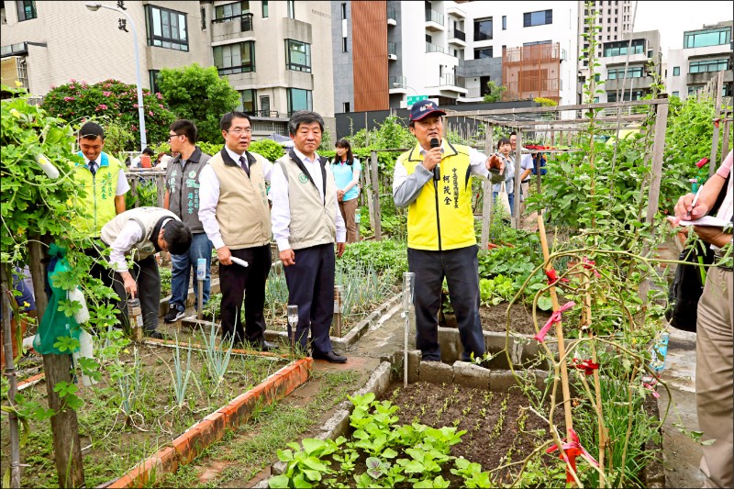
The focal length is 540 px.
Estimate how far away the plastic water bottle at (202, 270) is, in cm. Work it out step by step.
Edges: (201, 257), (201, 280)
Real size ≈ 19.7 cm
Size in the image = 280 - 257 = 23 px
Distance from the camera = focal length * real size / size in the image = 540 * 19.7 / 23 = 462.5 cm
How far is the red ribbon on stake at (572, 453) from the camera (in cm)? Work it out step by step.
Edges: (568, 429), (597, 467)
Real size ≈ 19.2 cm
Size in the image = sqrt((597 - 568)^2 + (467 - 429)^2) = 48 px
Distance from the camera = focal length * real size / size in the image = 540 * 19.2 / 48 = 216.0 cm
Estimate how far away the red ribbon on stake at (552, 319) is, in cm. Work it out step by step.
Edges: (571, 300), (536, 340)
Real size ≈ 21.1 cm
Size in the image = sqrt((571 - 536)^2 + (340 - 300)^2) = 53 px
Distance from the camera = focal length * real size / size in the image = 540 * 21.1 / 53 = 215.0 cm
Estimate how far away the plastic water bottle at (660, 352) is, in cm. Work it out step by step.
Edges: (663, 331), (657, 372)
Real size ≈ 27.8 cm
Size in the image = sqrt((663 - 657)^2 + (372 - 331)^2) = 41 px
Distance from the camera = focal length * real size / size in the image = 540 * 27.8 / 41 = 366.1 cm
